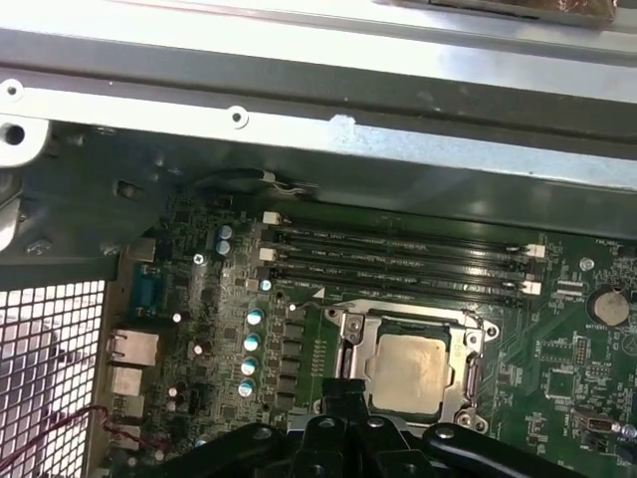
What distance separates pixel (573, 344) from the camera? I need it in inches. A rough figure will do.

9

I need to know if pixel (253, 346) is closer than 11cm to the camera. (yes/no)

No

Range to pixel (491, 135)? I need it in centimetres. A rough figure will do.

8

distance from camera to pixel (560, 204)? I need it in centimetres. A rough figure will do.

16

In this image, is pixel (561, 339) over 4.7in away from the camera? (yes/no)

Yes

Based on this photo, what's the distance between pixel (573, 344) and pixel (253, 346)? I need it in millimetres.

188

